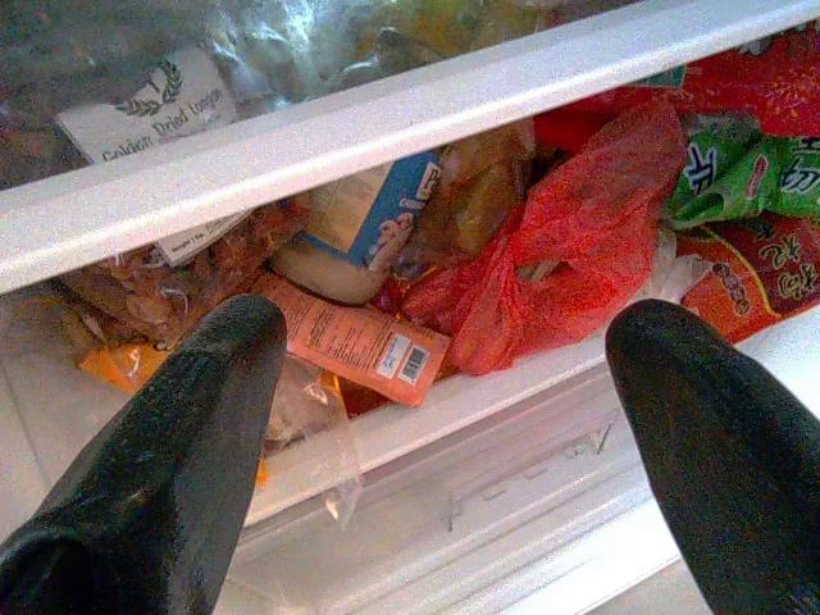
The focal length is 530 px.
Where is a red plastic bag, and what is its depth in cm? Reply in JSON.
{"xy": [587, 218], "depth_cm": 29.5}
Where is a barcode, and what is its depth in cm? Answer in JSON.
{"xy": [411, 370], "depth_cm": 31.4}
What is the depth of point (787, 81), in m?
0.285
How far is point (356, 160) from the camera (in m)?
0.150
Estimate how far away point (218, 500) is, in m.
0.070
